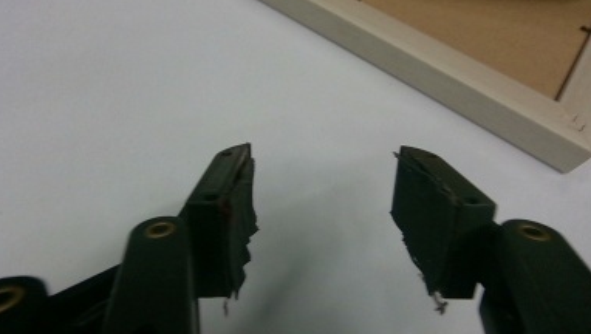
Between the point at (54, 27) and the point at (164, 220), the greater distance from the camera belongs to the point at (54, 27).
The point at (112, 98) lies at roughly 17 cm from the camera.
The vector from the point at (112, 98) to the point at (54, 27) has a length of 7 cm.
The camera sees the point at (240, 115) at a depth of 17 cm.
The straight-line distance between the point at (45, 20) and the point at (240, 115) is 14 cm.
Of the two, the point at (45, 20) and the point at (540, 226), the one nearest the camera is the point at (540, 226).
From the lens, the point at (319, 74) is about 20 cm away.
